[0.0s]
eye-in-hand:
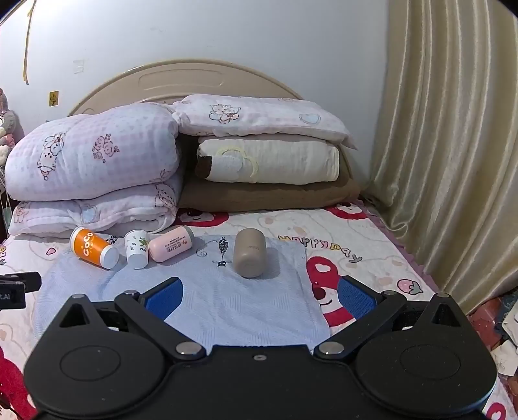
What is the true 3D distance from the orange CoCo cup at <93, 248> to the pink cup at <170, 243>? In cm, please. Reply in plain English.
As the crow flies, the orange CoCo cup at <93, 248> to the pink cup at <170, 243> is 20.2 centimeters.
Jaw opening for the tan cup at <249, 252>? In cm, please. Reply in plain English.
A grasp on the tan cup at <249, 252> requires a jaw opening of about 7.6 centimeters.
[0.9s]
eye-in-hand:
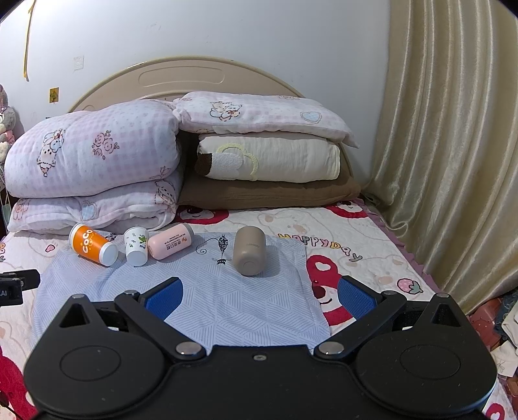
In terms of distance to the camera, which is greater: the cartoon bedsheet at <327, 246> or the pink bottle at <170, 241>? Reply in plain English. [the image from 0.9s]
Between the pink bottle at <170, 241> and the cartoon bedsheet at <327, 246>, the one that lies farther from the camera is the cartoon bedsheet.
